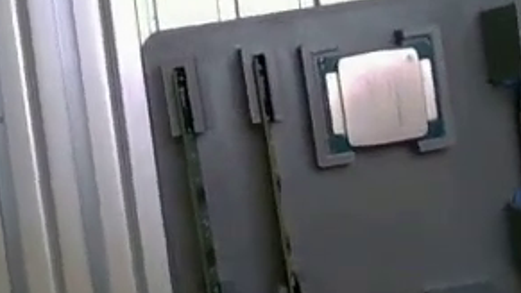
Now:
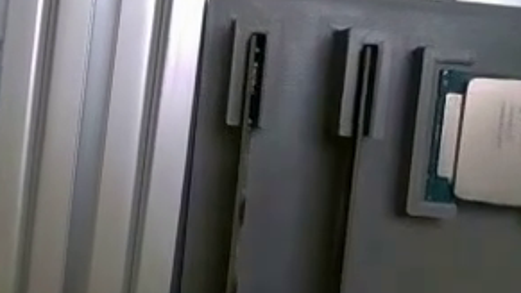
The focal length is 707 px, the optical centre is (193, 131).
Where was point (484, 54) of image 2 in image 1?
[344, 39]
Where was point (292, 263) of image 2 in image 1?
[250, 223]
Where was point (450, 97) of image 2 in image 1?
[328, 76]
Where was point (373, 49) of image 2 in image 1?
[260, 57]
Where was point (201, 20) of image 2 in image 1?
[141, 65]
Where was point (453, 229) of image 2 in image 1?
[359, 169]
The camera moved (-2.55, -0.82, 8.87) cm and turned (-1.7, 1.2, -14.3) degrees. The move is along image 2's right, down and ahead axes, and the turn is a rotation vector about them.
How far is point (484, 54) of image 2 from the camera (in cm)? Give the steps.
In image 1: (344, 39)
Lens distortion: small
Corrected for the turn = (344, 39) rotated by (1.7, -1.2, 14.3) degrees = (350, 57)
Shift in x = 350 - 484 = -134 px
Pixels from centre = 350 - 193 = 157 px
Depth = (focal length * move right - pixels from centre * move ahead) / shift = (707 * (-2.55) - 157 * 8.87) / (-134) = (-1802.85 - 1392.59) / (-134) = -3195.44 / (-134) = 23.8 cm
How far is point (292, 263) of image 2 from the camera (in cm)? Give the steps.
In image 1: (250, 223)
Lens distortion: small
Corrected for the turn = (250, 223) rotated by (1.7, -1.2, 14.3) degrees = (213, 211)
Shift in x = 213 - 292 = -79 px
Pixels from centre = 213 - 193 = 20 px
Depth = (focal length * move right - pixels from centre * move ahead) / shift = (707 * (-2.55) - 20 * 8.87) / (-79) = (-1802.85 - 177.4) / (-79) = -1980.25 / (-79) = 25.1 cm
